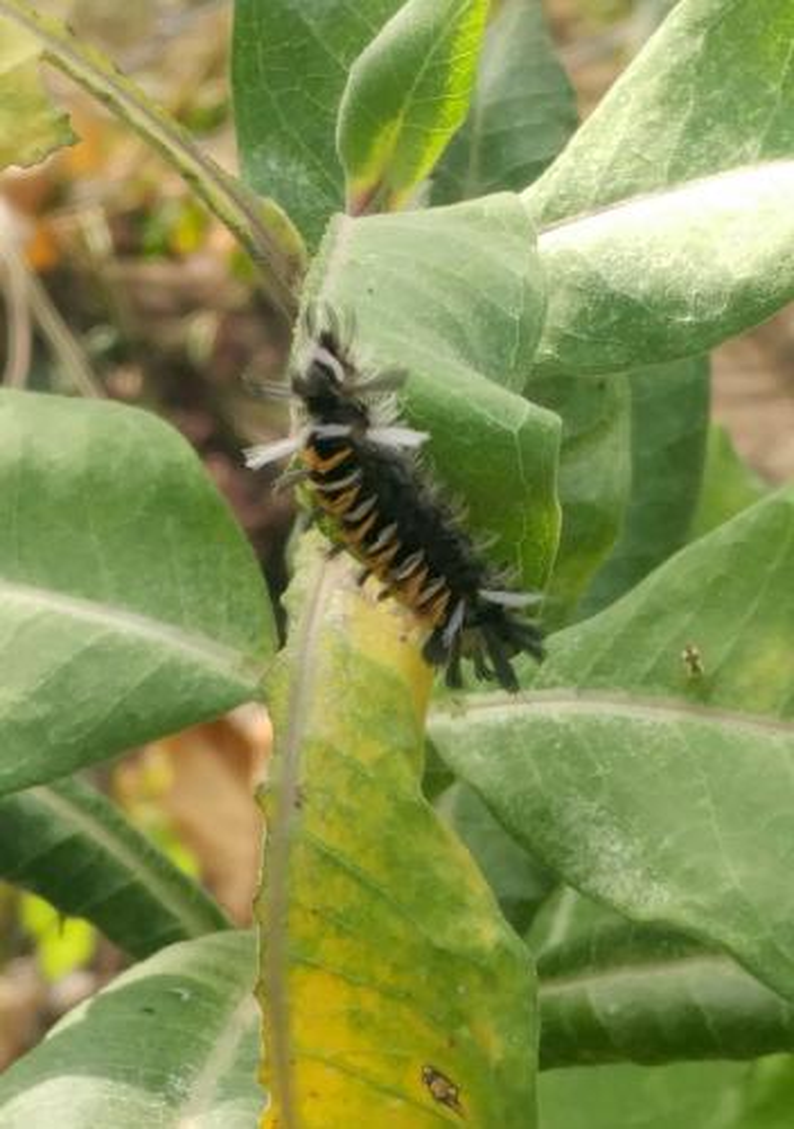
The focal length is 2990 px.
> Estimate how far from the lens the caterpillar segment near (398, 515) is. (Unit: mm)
Close to 232 mm.
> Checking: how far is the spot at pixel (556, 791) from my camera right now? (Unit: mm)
I'd say 264 mm.
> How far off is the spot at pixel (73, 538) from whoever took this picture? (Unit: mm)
276 mm.
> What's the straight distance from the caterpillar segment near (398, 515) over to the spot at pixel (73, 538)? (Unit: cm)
Straight line: 5.3 cm.
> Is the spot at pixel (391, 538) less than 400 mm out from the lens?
yes
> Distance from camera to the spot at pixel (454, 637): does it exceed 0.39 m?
no
